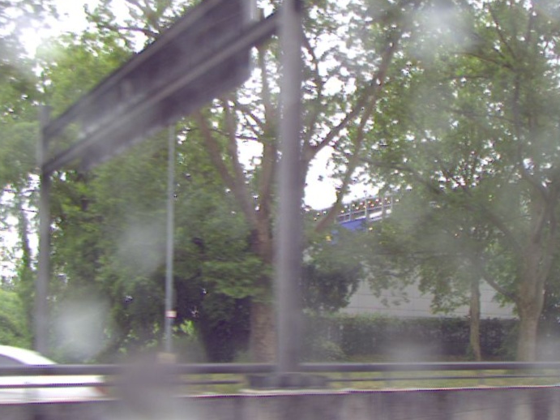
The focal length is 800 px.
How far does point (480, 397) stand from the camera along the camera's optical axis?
512 inches

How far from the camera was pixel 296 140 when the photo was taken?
11680 mm

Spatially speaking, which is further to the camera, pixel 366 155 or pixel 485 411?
pixel 366 155

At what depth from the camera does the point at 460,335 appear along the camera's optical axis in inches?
2207

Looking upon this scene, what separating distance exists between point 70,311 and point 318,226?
1348cm

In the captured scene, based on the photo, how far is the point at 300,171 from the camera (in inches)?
456

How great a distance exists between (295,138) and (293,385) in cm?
338

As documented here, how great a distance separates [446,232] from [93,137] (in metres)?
18.4

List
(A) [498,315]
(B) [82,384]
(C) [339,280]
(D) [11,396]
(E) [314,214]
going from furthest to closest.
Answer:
(A) [498,315] > (C) [339,280] > (E) [314,214] > (B) [82,384] > (D) [11,396]

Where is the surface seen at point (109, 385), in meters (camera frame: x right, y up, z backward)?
(-2.49, -2.45, -11.35)

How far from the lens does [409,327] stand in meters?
53.0

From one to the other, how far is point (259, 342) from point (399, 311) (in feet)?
91.9

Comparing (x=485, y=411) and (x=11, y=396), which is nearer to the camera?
(x=11, y=396)

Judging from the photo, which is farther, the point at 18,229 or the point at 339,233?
the point at 18,229

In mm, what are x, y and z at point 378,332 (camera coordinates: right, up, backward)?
(6397, -7680, -52002)

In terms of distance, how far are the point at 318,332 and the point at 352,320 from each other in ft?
8.65

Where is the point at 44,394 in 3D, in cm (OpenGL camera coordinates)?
(-327, -244, -1074)

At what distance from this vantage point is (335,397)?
11110 mm

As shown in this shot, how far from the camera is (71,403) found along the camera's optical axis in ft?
30.9

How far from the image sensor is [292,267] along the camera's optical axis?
37.3 feet

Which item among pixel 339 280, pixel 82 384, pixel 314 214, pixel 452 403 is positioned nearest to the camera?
pixel 82 384

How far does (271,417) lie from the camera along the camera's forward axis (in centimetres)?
1054

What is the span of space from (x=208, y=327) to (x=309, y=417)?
32.3 m
